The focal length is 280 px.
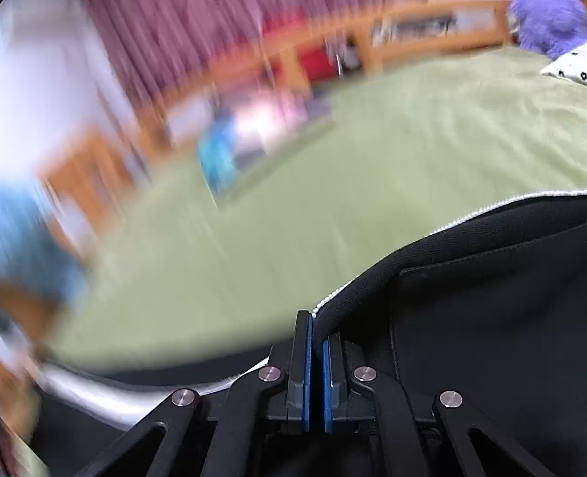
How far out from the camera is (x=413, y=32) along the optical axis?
139.5cm

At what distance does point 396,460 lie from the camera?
0.04 m

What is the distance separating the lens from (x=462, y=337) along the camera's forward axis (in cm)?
13.6

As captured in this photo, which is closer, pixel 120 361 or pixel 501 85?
pixel 120 361

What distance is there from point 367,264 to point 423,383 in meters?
0.14

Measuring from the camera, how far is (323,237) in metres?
0.32

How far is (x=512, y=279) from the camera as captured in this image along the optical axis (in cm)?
13.1

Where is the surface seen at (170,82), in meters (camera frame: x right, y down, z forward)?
(-1.073, -1.324, 1.939)

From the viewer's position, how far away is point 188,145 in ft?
3.34

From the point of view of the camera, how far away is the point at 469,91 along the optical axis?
1.603 ft

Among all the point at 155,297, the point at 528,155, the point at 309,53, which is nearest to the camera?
the point at 528,155

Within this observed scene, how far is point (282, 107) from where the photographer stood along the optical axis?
1.952ft

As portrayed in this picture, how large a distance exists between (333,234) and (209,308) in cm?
16.8

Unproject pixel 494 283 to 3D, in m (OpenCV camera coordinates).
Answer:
(0.120, 0.026, 0.133)

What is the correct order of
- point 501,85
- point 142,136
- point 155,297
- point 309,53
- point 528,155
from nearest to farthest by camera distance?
point 528,155, point 155,297, point 501,85, point 142,136, point 309,53

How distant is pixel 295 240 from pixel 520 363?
0.885 feet

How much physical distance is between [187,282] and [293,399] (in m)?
0.34

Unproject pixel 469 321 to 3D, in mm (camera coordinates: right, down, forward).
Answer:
(104, 49, 136)

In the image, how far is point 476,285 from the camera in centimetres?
13.5

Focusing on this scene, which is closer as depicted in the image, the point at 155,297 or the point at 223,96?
the point at 155,297

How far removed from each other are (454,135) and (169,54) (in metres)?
2.37

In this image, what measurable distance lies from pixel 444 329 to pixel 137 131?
1.20m

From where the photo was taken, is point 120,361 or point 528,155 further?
point 120,361
